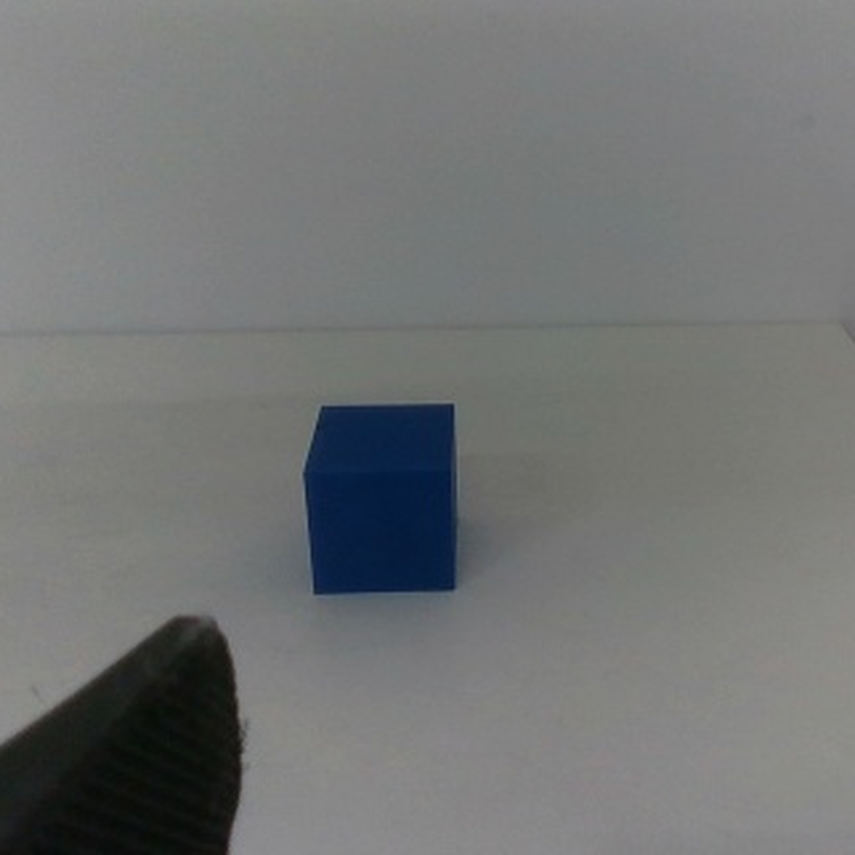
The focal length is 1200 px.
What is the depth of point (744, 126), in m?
0.621
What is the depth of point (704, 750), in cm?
35.3
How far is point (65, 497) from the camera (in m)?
0.491
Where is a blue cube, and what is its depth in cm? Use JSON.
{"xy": [378, 466], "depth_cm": 40.7}
